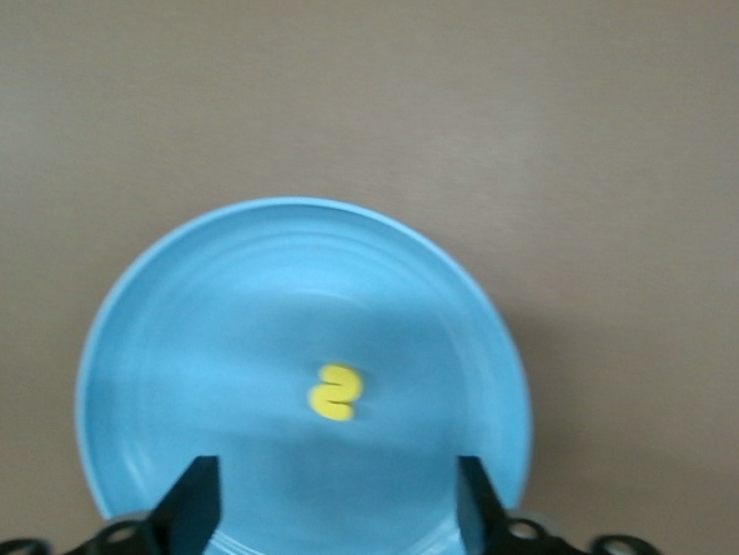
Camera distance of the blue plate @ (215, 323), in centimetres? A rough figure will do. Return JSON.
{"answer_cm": 22}
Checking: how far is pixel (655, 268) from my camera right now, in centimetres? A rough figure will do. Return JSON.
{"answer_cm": 21}
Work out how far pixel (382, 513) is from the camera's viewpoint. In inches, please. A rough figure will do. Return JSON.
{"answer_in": 9}
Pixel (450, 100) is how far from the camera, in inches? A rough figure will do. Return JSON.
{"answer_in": 8}
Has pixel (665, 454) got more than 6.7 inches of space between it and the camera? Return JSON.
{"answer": true}
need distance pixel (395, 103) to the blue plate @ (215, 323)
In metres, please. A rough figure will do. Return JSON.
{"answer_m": 0.13}
